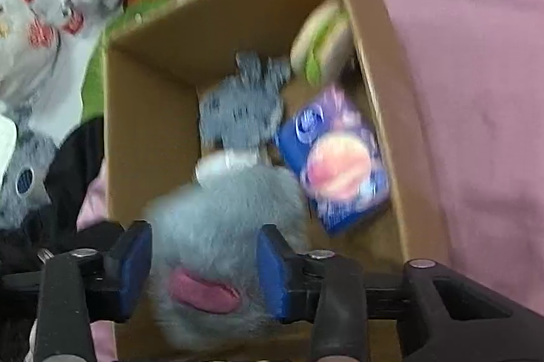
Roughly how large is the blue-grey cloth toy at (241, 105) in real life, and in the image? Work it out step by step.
Real size ≈ 6.4 cm
Edges: (235, 148), (250, 52)
Size in the image = √((250 − 235)² + (148 − 52)²) = 97 px
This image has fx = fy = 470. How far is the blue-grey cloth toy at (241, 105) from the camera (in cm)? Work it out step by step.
Distance = focal length × real size ÷ size in the image = 470 × 6.4 ÷ 97 = 31.0 cm
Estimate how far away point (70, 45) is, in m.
1.287
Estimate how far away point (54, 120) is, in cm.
123.2
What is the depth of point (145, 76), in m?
0.302
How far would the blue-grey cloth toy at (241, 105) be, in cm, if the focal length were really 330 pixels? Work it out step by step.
Distance = focal length × real size ÷ size in the image = 330 × 6.4 ÷ 97 = 21.8 cm
